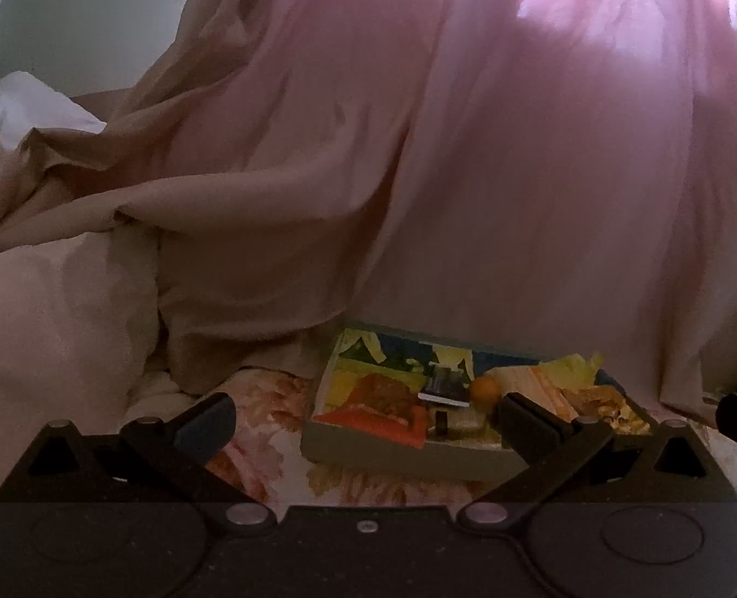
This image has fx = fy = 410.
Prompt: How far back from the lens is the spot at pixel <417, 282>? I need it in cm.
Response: Around 55.5 centimetres

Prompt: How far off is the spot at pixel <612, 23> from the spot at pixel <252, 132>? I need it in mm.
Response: Around 539 millimetres

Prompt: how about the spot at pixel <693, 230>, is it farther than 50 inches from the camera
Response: No

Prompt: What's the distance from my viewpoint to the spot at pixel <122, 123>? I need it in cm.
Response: Around 34.9 centimetres

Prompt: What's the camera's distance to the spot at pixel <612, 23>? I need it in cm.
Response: Around 41.5 centimetres

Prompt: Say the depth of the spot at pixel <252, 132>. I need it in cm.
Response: Around 44.7 centimetres

